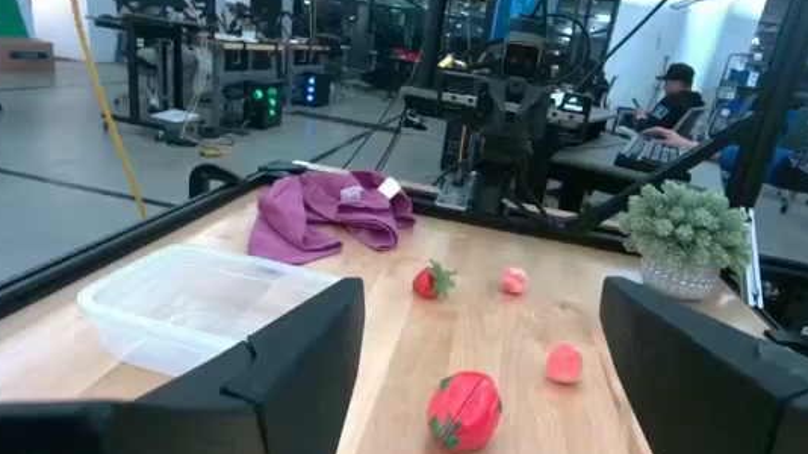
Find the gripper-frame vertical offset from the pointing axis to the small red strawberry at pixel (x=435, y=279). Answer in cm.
18.2 down
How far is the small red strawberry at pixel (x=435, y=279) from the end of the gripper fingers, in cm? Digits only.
41.1
